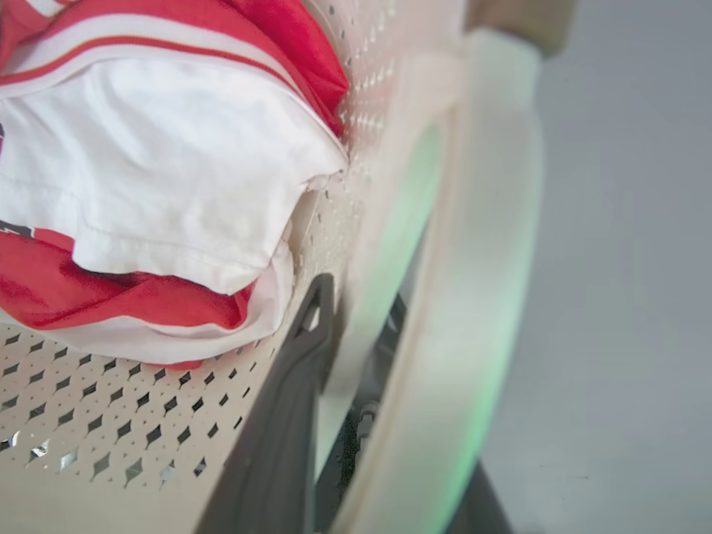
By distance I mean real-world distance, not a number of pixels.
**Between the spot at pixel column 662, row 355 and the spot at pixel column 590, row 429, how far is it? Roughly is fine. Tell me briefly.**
approx 5 inches

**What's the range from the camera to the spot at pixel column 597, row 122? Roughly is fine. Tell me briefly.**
Maybe 12 inches.

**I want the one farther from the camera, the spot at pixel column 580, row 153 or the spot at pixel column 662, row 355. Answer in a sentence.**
The spot at pixel column 662, row 355 is the farther one.

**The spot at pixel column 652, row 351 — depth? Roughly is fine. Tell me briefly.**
16 inches from the camera.

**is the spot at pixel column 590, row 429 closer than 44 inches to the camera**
yes

